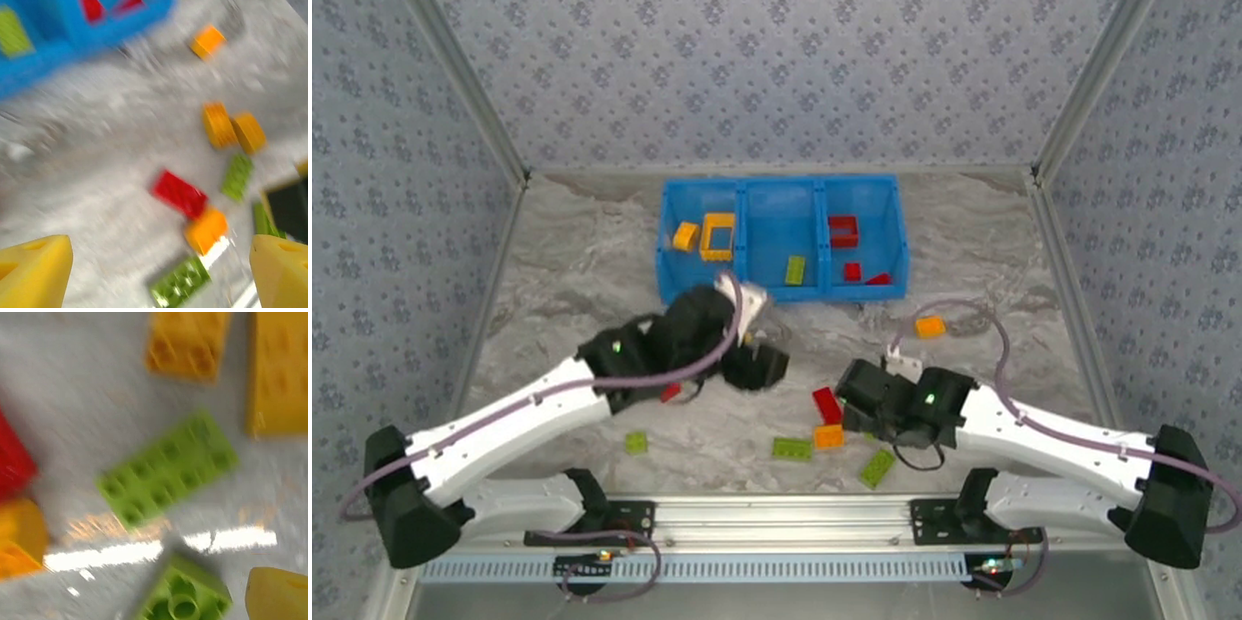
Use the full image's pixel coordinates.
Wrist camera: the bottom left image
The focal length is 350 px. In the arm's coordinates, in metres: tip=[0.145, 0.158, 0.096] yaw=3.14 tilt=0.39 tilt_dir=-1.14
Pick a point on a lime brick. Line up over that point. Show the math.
Lime brick: pixel (167, 468)
Going straight down, the gripper lands at: (143, 515)
Gap right in the picture ≈ 0.011 m
Gap up in the picture ≈ 0.023 m
Picture right, in the arm's axes = (cos(yaw), sin(yaw)) = (cos(3.14), sin(3.14)) = (-1.000, 0.002)
Picture up, in the arm's axes = (-sin(yaw), cos(yaw)) = (-0.002, -1.000)
Move = gap right × picture right + gap up × picture up = 0.011 × (-1.000, 0.002) + 0.023 × (-0.002, -1.000) = (-0.011, -0.023) m
New position = tip + move = (0.145, 0.158) + (-0.011, -0.023) = (0.134, 0.135) m
Distance to move = √((-0.011)² + (-0.023)²) = 0.025 m
Lined up already (within 0.02 m)? 0.025 ≥ 0.02, so no
